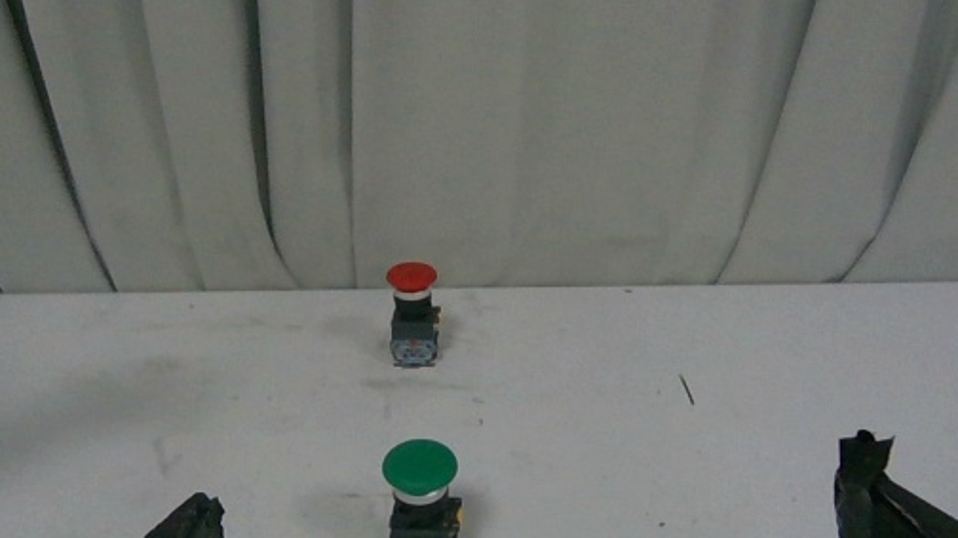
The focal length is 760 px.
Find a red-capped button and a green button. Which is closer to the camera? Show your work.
Red-capped button: pixel (413, 278), depth ~ 56.4 cm
Green button: pixel (419, 468), depth ~ 38.3 cm
Depths: 38.3 < 56.4
Answer: green button
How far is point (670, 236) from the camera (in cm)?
66.4
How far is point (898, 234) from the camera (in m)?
0.661
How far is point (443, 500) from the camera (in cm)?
39.3
